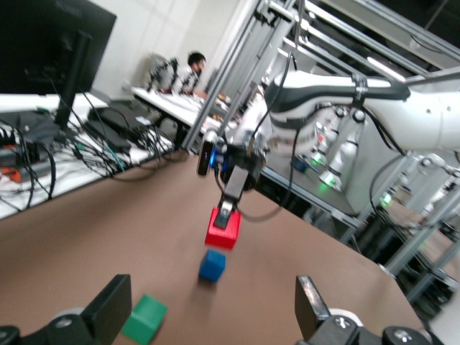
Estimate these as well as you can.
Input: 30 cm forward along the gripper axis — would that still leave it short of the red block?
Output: yes
